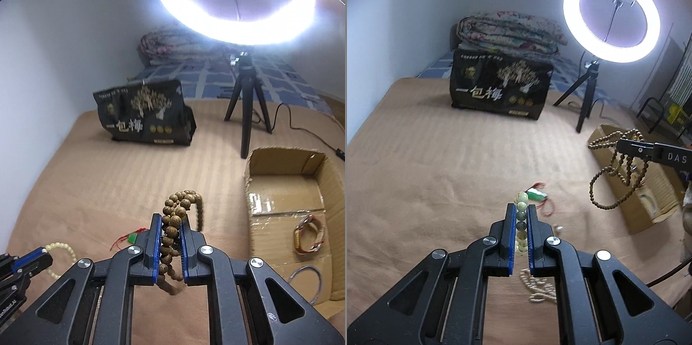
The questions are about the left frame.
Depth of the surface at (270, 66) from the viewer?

69.5 centimeters from the camera.

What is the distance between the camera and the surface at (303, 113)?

About 35.9 centimeters.

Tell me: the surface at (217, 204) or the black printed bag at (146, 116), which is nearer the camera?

The surface at (217, 204), by the look of it.

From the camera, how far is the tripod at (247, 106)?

I'd say 26.1 centimeters.

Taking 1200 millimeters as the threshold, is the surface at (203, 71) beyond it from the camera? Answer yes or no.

no

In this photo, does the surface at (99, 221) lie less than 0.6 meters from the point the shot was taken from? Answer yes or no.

yes

